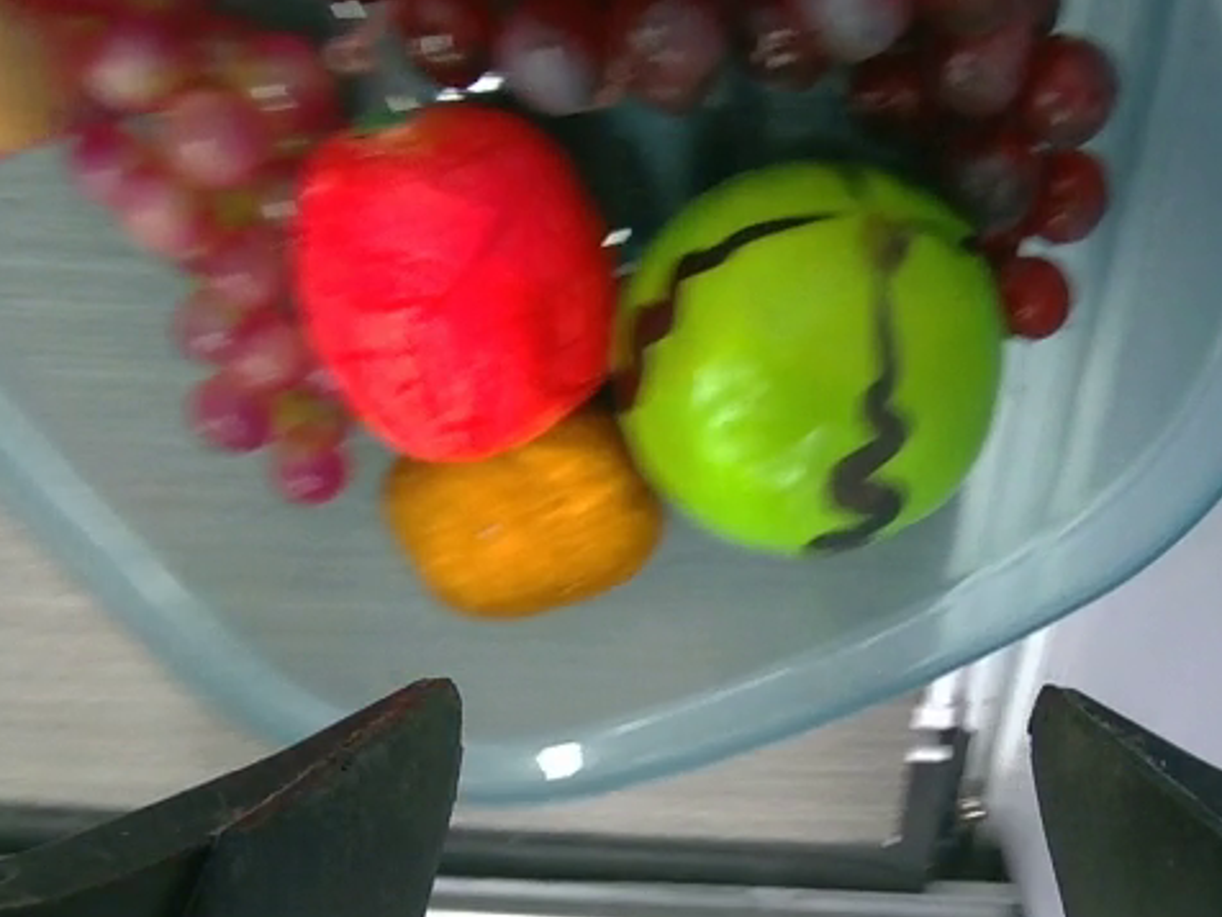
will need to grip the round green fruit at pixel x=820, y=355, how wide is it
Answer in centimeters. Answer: Around 7.5cm
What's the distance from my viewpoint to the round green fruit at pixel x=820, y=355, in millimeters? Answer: Around 180mm
